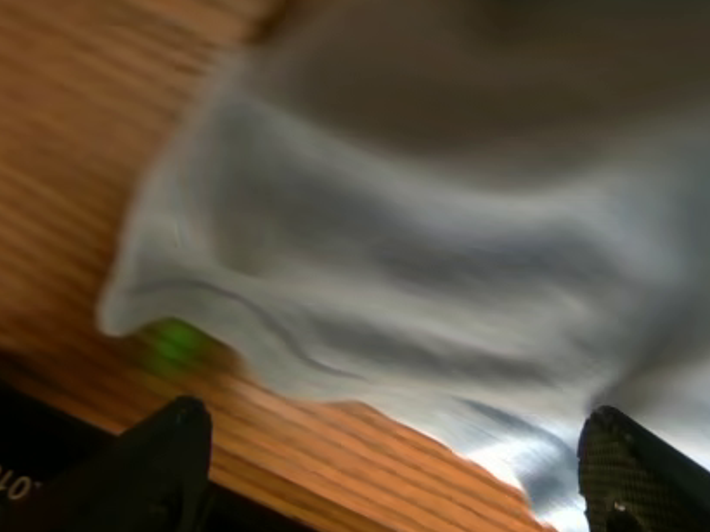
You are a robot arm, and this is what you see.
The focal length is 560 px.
Question: For alignment with the grey garment at column 553, row 194, would you move the gripper left or right?
Answer: Right.

Question: In the direction the gripper is pointing, how far off is the grey garment at column 553, row 194?
Answer: 1.1 centimetres.

